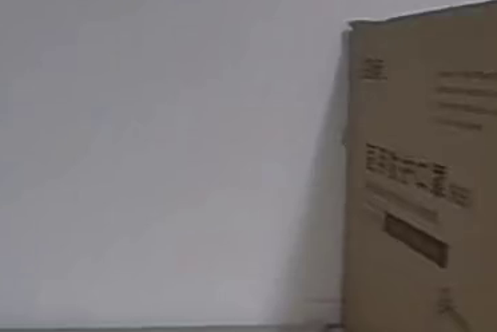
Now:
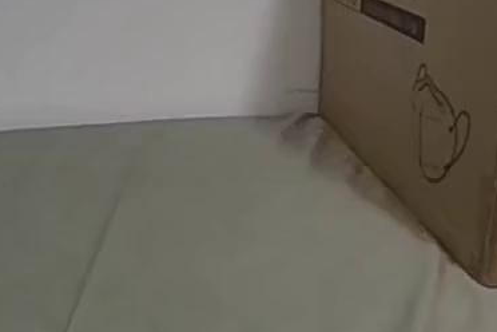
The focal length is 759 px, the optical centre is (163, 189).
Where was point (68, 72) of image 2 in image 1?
[96, 275]
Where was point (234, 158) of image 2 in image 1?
out of view
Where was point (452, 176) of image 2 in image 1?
out of view
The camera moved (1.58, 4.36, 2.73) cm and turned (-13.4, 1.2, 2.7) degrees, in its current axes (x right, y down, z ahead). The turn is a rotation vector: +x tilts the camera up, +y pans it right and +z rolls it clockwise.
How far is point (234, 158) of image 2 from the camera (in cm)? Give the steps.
Match in image 1: out of view, so can't triangulate
Depth by eye ≈ 102.3 cm
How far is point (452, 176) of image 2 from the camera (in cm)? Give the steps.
Match in image 1: out of view, so can't triangulate
Depth by eye ≈ 75.5 cm
